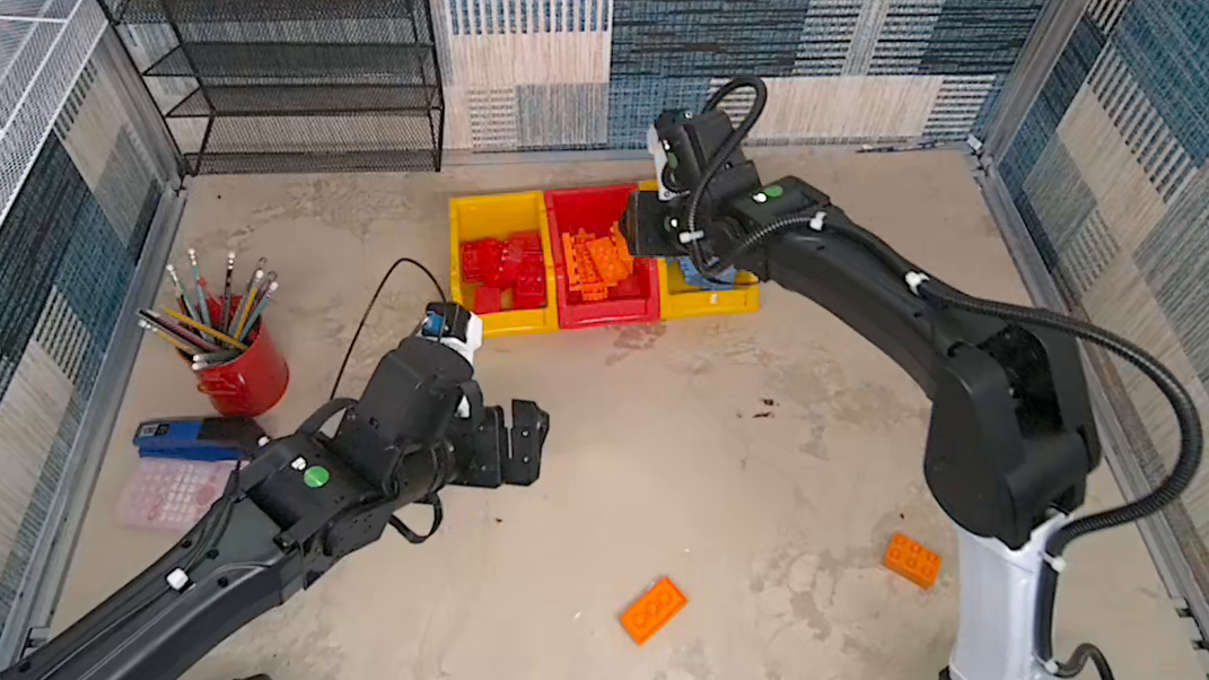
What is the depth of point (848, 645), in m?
0.821
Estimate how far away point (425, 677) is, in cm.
80.7
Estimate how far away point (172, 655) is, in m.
0.459
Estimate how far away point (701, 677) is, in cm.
80.2
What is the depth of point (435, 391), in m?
0.581
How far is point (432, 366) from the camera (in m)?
0.589
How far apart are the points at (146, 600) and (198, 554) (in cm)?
3.5
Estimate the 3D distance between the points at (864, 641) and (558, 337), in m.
0.441
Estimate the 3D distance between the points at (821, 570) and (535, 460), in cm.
36.8
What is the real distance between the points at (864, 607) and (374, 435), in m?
0.560
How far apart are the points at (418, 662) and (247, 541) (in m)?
0.385
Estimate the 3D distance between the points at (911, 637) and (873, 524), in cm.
11.0
